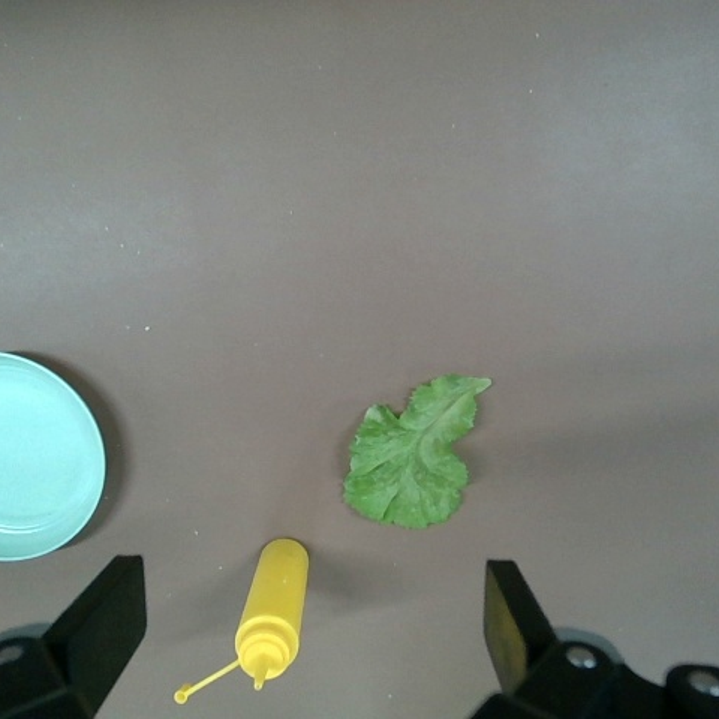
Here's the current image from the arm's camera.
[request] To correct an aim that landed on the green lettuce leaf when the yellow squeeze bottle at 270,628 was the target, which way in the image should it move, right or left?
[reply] left
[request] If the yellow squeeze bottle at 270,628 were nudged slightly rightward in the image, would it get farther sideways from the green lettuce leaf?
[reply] no
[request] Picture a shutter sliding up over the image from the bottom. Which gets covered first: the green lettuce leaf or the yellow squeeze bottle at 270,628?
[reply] the yellow squeeze bottle
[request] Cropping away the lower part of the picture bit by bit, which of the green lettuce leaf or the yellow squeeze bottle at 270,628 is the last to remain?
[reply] the green lettuce leaf
